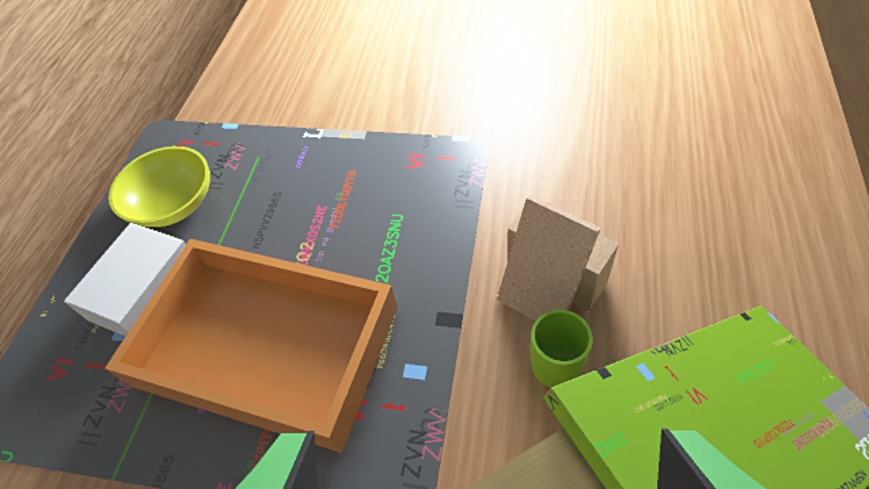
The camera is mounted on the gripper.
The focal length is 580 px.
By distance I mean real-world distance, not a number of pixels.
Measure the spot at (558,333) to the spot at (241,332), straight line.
25 centimeters
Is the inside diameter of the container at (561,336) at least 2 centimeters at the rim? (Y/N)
Y
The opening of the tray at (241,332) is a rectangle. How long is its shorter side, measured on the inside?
11 centimeters
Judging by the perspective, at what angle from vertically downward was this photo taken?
35 degrees
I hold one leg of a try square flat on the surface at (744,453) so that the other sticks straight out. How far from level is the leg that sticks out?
63 degrees
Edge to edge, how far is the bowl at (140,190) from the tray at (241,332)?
4 centimeters
